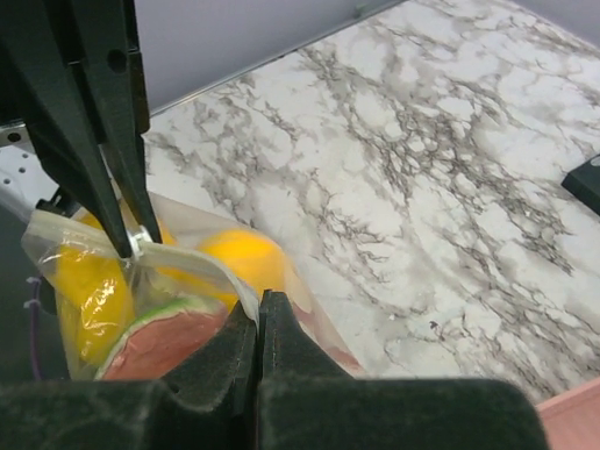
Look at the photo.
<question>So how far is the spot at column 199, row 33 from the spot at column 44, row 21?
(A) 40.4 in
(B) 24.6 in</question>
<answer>B</answer>
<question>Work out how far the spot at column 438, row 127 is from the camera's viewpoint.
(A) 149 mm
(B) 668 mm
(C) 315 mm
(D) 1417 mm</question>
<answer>B</answer>
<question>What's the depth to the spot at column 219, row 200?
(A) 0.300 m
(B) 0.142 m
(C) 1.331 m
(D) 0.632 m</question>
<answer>D</answer>
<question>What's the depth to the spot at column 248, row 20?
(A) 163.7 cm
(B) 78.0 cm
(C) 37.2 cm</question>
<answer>B</answer>
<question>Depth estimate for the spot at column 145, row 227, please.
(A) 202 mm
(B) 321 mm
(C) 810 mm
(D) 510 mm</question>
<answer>A</answer>
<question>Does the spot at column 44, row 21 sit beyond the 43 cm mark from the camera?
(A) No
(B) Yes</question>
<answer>A</answer>
